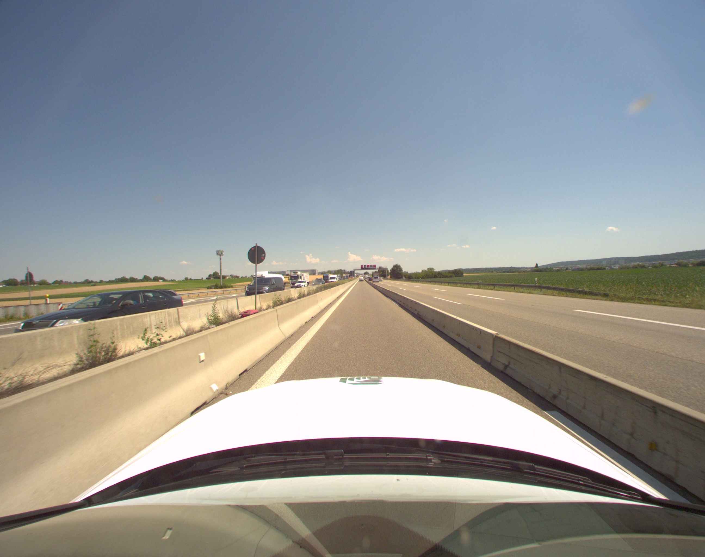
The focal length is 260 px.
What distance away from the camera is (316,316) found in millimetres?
10564

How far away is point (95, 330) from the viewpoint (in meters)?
5.12

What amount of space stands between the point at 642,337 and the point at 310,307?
32.5 ft

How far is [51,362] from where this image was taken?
14.2 feet

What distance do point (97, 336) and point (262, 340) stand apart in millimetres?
3037

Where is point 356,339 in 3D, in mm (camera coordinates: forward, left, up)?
(6550, 20, -1541)

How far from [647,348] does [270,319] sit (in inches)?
314

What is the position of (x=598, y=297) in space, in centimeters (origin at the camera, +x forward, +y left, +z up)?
(1657, -1513, -129)

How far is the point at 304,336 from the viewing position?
22.8ft

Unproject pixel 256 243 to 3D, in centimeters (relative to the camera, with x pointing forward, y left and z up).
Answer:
(1085, 416, 136)

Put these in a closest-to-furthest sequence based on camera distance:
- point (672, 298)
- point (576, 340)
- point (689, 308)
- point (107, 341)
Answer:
point (107, 341), point (576, 340), point (689, 308), point (672, 298)

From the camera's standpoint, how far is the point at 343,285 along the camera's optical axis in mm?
32453

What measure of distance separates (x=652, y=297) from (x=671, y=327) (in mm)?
9089

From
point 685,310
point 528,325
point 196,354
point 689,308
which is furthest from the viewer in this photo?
point 689,308

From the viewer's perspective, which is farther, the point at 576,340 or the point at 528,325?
the point at 528,325

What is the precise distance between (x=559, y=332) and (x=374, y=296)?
48.5 ft

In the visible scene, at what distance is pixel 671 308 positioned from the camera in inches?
458

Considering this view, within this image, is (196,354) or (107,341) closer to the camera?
(196,354)

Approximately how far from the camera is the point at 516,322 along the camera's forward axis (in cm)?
877

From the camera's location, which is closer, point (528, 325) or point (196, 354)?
point (196, 354)

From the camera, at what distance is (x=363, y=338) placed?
262 inches

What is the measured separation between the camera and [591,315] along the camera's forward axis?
1000cm

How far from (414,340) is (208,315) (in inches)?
267
